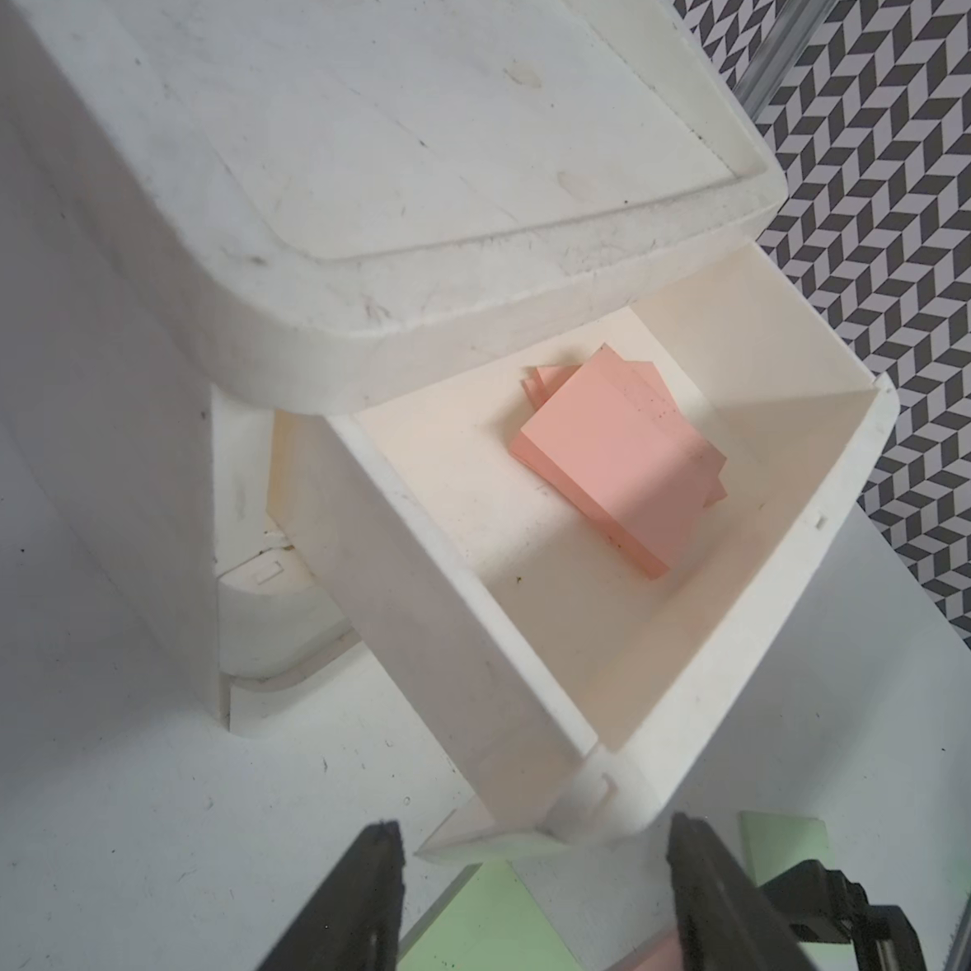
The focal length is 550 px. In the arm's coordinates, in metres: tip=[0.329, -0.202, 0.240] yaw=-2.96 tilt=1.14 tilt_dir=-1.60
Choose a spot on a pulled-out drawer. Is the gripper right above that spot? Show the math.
Pulled-out drawer: at (446, 658)
Going straight down, the gripper lands at: (322, 906)
Offset right in the picture ≈ -0.010 m, after correcting for the viewing angle (in raw pixels, the point is right of the landing spot)
Offset up in the picture ≈ 0.034 m
Picture right, in the arm's axes = (cos(yaw), sin(yaw)) = (cos(-2.96), sin(-2.96)) = (-0.984, -0.181)
Picture up, in the arm's axes = (-sin(yaw), cos(yaw)) = (0.181, -0.984)
Move = offset right × picture right + offset up × picture up = -0.010 × (-0.984, -0.181) + 0.034 × (0.181, -0.984) = (0.016, -0.032) m
New position = tip + move = (0.329, -0.202) + (0.016, -0.032) = (0.345, -0.234) m
Length of the move = √(0.016² + (-0.032)²) = 0.036 m
Lined up (within 0.02 m)? 0.036 ≥ 0.02, so no
